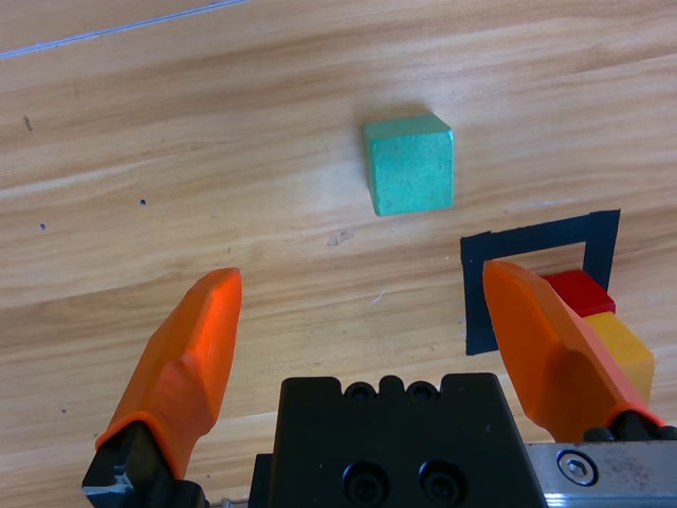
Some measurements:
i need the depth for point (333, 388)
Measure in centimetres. It's 8 cm away.
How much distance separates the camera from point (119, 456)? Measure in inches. 3 in.
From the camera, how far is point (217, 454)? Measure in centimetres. I'd say 37 cm.
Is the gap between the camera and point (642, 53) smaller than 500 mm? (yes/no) Yes.
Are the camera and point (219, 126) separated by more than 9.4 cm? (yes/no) Yes.
